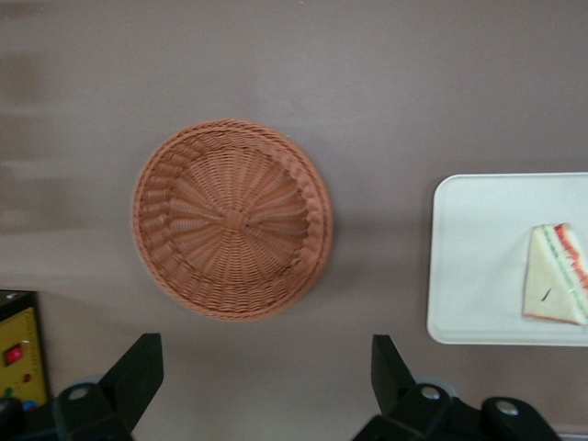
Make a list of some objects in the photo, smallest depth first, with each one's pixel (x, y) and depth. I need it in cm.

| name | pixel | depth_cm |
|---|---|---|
| white rectangular tray | [482, 224] | 52.9 |
| sandwich wedge | [556, 282] | 53.6 |
| brown wicker basket | [231, 219] | 54.8 |
| yellow black control box | [23, 373] | 59.1 |

